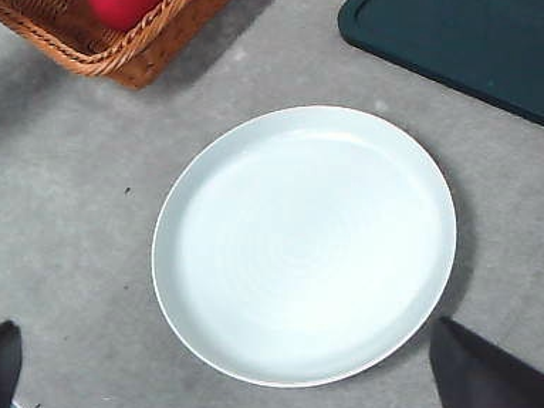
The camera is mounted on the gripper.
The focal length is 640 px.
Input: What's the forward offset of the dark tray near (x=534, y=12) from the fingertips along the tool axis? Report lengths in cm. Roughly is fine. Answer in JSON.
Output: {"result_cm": 33}
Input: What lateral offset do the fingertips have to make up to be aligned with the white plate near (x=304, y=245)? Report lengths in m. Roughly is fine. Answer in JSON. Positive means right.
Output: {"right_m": 0.05}
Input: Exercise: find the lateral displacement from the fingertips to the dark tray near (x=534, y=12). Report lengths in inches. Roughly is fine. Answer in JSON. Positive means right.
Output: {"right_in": 8}
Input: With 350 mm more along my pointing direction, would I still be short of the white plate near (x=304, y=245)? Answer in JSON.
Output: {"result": false}
